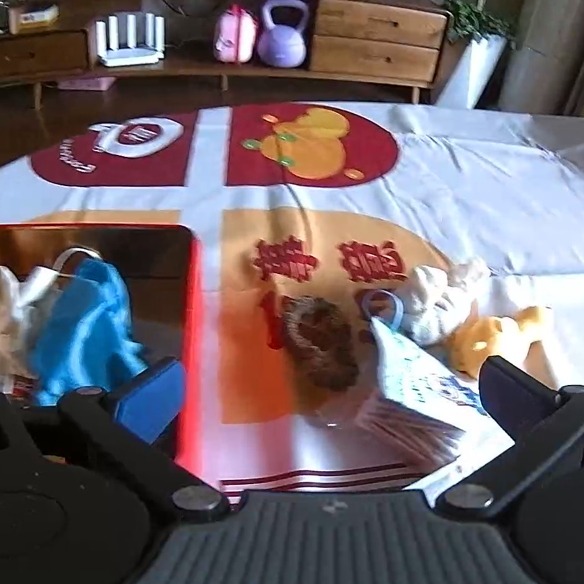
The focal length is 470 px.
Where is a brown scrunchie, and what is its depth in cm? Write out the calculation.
Position in the image: (318, 333)
Opposite edges: (289, 349), (351, 339)
Size in the image = √((351 − 289)² + (349 − 339)²) = 63 px
Physical size ≈ 4.6 cm
Depth = focal length × physical size ÷ size in the image = 470 × 4.6 ÷ 63 = 34.3 cm
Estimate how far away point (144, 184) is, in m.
0.452
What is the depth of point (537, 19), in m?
1.669
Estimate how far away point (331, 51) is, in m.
1.640
